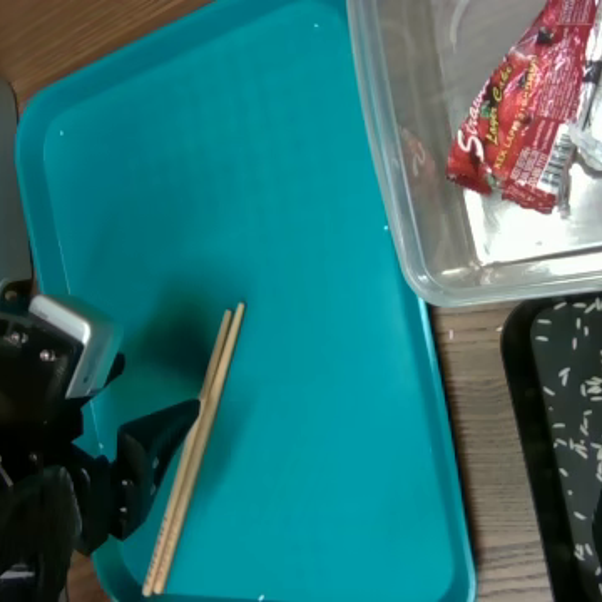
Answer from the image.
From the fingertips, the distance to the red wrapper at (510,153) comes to 23 centimeters.
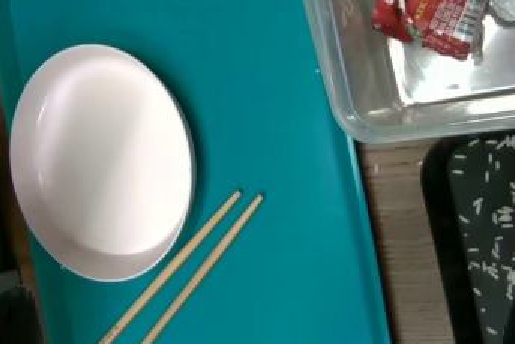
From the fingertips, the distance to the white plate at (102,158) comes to 34 centimeters.
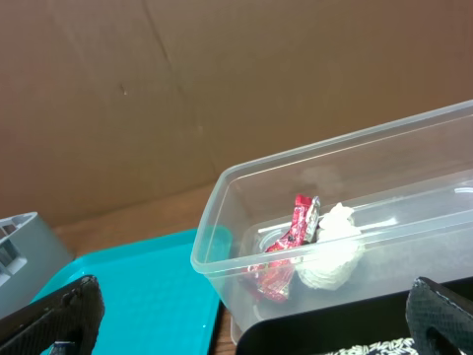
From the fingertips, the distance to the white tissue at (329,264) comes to 16 centimeters.
